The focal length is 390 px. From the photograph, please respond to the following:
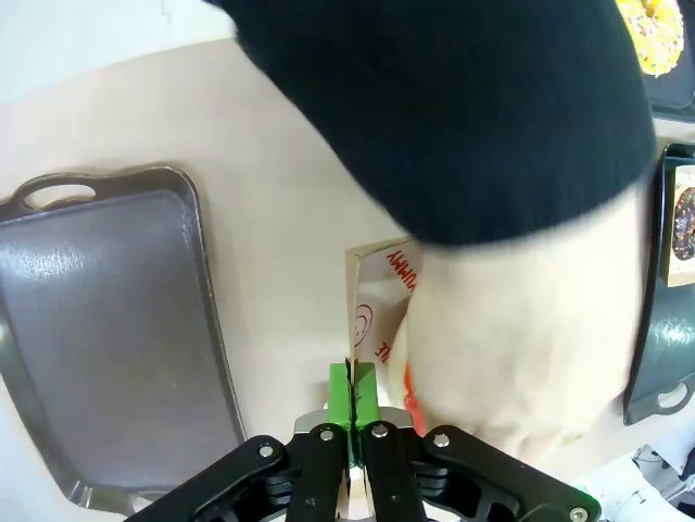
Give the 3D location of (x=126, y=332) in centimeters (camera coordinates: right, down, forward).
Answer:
(-21.0, 6.2, 33.1)

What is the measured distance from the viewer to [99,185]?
0.280 meters

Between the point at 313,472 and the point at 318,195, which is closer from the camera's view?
the point at 313,472

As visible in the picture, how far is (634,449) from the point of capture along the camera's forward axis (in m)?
0.487

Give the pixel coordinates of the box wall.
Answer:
(380,295)

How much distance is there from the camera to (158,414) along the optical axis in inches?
14.02

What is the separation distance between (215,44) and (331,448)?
317mm

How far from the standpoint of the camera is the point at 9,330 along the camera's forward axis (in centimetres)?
31.3

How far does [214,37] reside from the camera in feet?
0.916

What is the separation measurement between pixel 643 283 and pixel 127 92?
594mm

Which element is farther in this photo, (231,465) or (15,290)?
(15,290)

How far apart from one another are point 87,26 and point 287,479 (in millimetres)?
393

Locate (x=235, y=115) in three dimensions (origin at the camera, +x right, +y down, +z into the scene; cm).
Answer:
(-9.3, -12.4, 29.9)

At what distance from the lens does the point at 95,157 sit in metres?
0.290

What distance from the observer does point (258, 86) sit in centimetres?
29.6

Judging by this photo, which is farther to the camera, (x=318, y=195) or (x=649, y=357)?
(x=649, y=357)

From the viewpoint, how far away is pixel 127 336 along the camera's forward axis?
33.2 centimetres

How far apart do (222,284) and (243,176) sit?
0.313ft
